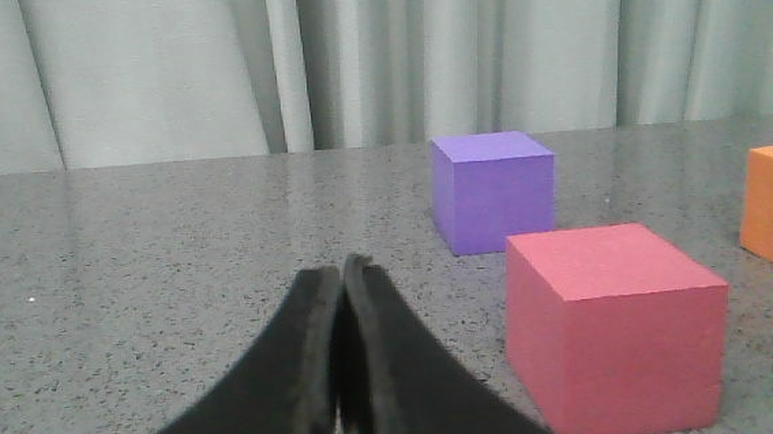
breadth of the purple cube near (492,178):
8 cm
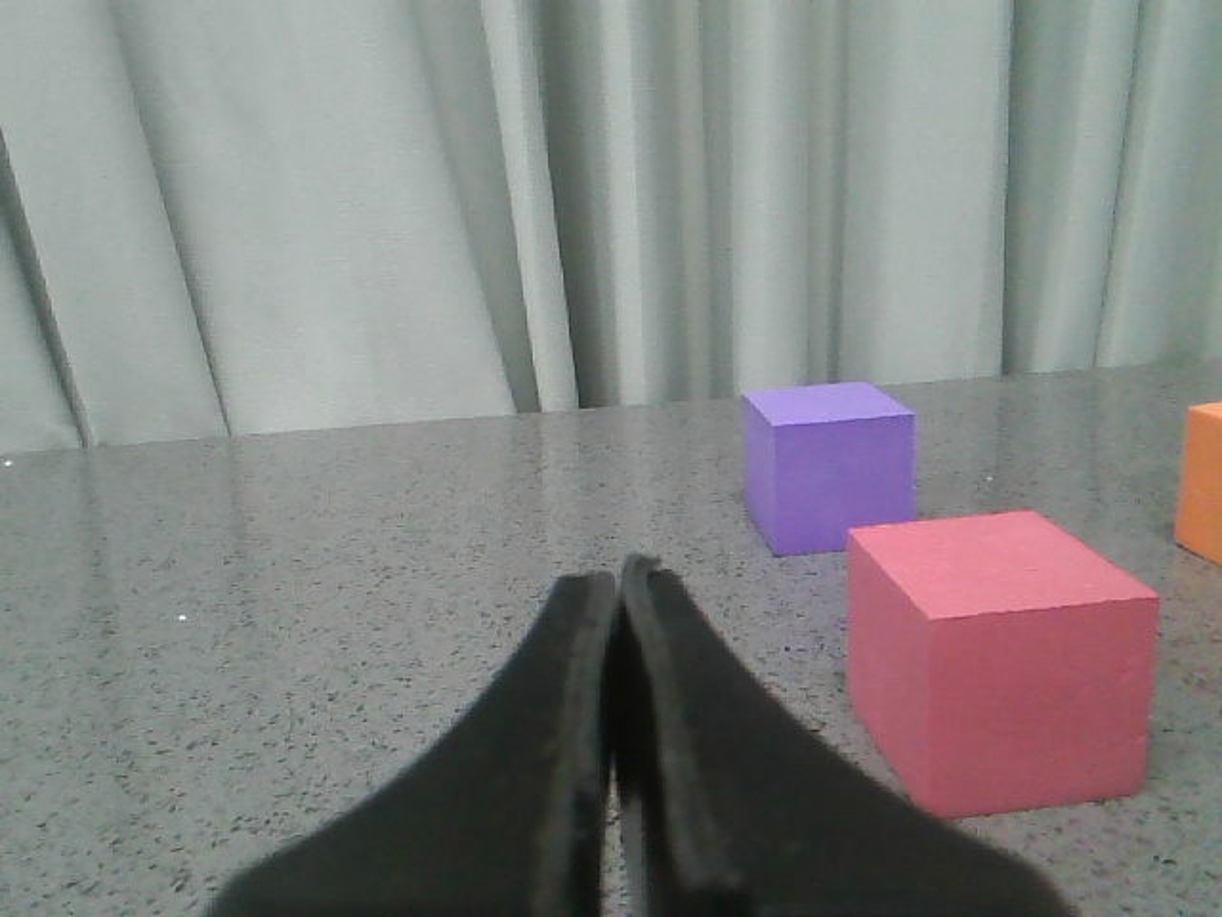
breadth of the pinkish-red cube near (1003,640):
8 cm
